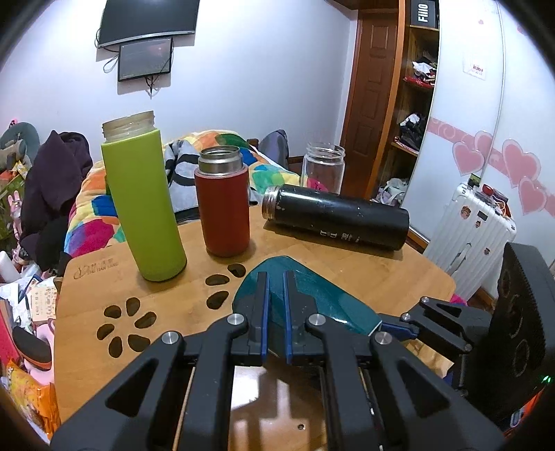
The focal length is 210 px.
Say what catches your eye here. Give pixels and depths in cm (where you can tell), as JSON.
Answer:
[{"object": "tall green bottle", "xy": [145, 208], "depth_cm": 17.4}, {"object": "red flask", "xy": [223, 205], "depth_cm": 22.2}, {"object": "clear glass jar", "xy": [322, 167]}, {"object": "black flask", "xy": [336, 216], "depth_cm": 27.5}, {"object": "white suitcase", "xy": [468, 232]}]

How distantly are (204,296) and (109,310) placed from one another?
0.120 meters

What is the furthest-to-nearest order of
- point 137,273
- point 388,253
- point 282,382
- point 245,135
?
1. point 245,135
2. point 388,253
3. point 137,273
4. point 282,382

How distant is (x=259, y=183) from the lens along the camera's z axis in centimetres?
67.4

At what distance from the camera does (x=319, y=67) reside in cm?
176.2

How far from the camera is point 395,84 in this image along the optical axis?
1.054 meters

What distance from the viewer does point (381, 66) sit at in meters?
1.599

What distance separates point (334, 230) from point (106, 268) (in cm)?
32.4

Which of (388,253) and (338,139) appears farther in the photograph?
(338,139)

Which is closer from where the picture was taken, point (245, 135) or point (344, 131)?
point (245, 135)

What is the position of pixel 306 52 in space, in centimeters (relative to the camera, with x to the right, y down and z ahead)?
(28.2, -169.7, 159.2)

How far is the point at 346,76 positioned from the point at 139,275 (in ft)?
8.854

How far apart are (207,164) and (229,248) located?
10.6 centimetres

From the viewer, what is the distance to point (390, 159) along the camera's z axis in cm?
147.5

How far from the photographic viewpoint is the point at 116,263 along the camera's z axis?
23.0 centimetres

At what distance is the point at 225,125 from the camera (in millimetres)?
1654

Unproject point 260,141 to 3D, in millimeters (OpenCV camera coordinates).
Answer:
(-172, -792, 1931)

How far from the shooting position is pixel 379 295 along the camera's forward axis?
220 mm
